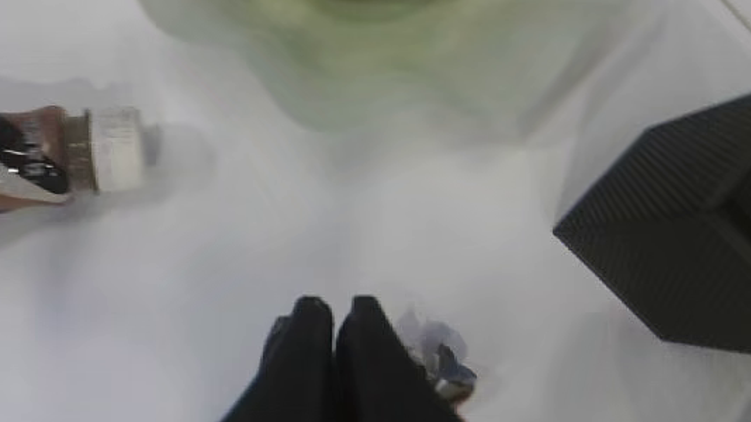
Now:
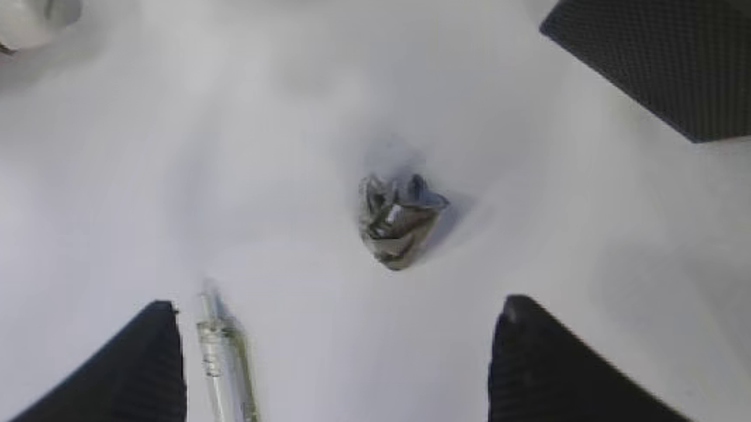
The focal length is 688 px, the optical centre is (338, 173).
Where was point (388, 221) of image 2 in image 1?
[436, 391]
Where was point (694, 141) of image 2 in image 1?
[662, 339]
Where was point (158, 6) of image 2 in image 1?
[230, 163]
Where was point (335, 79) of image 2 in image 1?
[380, 250]
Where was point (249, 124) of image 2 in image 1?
[301, 281]
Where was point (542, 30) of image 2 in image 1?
[554, 231]
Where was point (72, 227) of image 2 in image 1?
[116, 362]
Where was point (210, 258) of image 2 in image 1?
hidden
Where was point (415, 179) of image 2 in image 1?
[449, 350]
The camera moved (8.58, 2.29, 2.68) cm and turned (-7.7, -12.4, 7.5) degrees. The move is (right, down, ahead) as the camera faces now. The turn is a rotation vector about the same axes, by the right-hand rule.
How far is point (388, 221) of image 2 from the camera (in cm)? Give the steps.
Match in image 1: (436, 391)
Lens distortion: small
Corrected for the turn = (436, 391) rotated by (7.7, 12.4, -7.5) degrees = (612, 278)
Parallax in x = 612 − 388 = 224 px
Pixels from centre = 612 − 338 = 274 px
Depth = (focal length × move right − pixels from centre × move ahead) / parallax = (688 × 8.58 − 274 × 2.68) / 224 = (5903.04 − 734.32) / 224 = 5168.72 / 224 = 23.1 cm
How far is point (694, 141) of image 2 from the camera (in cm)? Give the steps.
Match in image 1: (662, 339)
Lens distortion: small
Corrected for the turn = (662, 339) rotated by (7.7, 12.4, -7.5) degrees = (874, 201)
Parallax in x = 874 − 694 = 180 px
Pixels from centre = 874 − 338 = 536 px
Depth = (focal length × move right − pixels from centre × move ahead) / parallax = (688 × 8.58 − 536 × 2.68) / 180 = (5903.04 − 1436.48) / 180 = 4466.56 / 180 = 24.8 cm
